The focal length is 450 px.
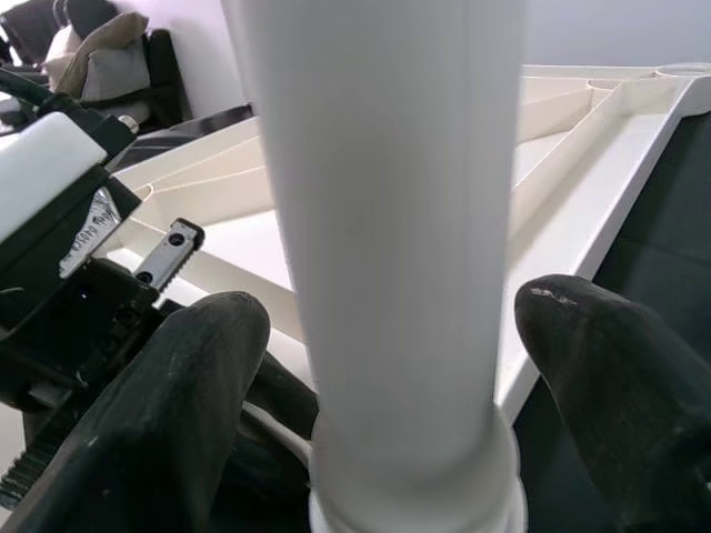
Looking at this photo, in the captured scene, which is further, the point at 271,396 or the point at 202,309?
the point at 271,396

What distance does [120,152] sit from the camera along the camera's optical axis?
121mm

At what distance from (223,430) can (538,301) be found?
64 millimetres

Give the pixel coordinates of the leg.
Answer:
[389,221]

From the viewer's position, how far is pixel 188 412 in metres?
0.061

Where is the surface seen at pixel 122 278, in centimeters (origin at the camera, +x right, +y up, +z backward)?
(-6.9, -0.6, -13.3)

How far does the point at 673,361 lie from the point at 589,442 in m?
0.022

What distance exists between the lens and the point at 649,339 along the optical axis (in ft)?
0.214

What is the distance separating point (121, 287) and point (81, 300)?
0.036 feet

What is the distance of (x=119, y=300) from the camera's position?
0.422 feet

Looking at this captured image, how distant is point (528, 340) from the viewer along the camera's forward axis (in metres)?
0.094

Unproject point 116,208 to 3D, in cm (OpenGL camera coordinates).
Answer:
(-5.7, 1.2, -10.8)

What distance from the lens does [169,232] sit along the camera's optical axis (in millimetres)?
158

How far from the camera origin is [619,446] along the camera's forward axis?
6.7 cm

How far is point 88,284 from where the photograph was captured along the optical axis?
4.94 inches

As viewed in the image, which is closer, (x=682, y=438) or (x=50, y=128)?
(x=682, y=438)

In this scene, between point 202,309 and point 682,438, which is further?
point 202,309
